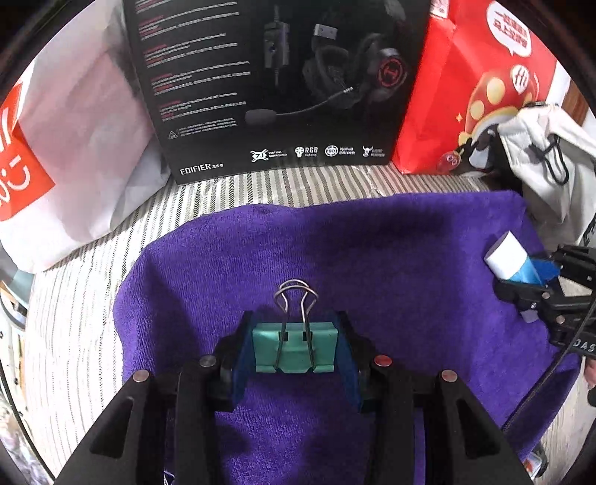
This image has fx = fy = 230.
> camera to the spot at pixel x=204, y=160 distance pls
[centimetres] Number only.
17.2
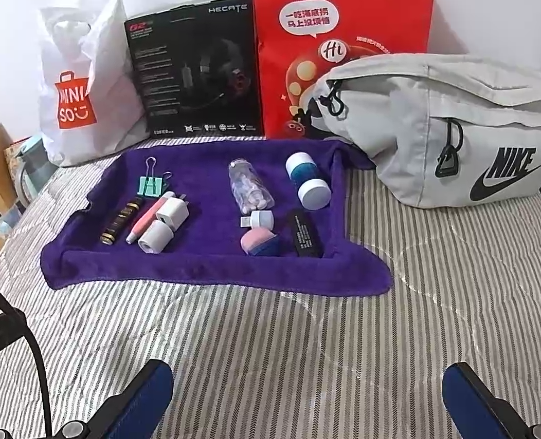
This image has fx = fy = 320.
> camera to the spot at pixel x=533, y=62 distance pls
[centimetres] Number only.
37.2
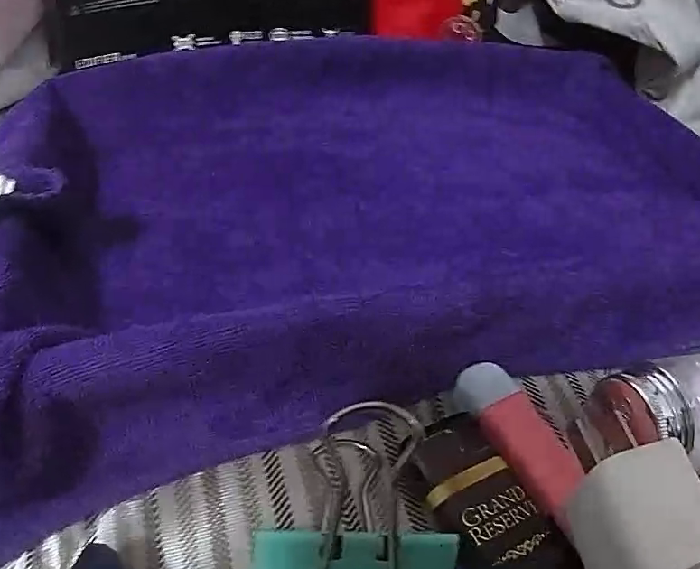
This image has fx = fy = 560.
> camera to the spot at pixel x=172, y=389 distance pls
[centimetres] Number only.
11.4
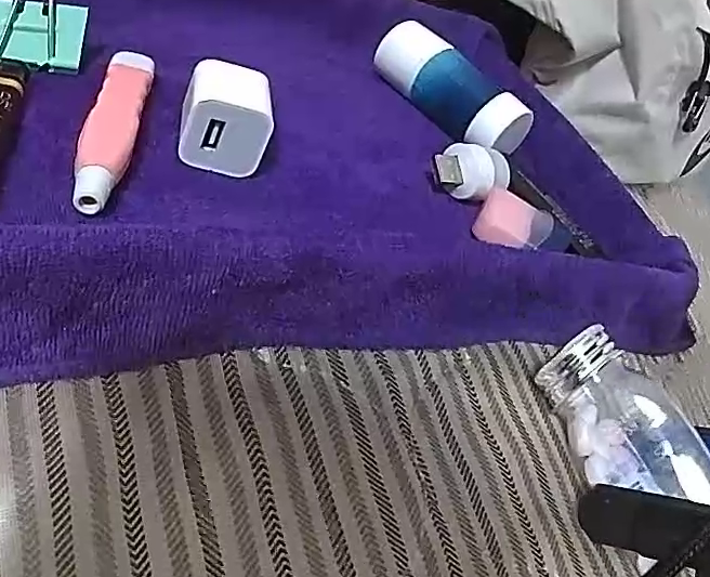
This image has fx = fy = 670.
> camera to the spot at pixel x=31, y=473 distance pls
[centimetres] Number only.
12.2
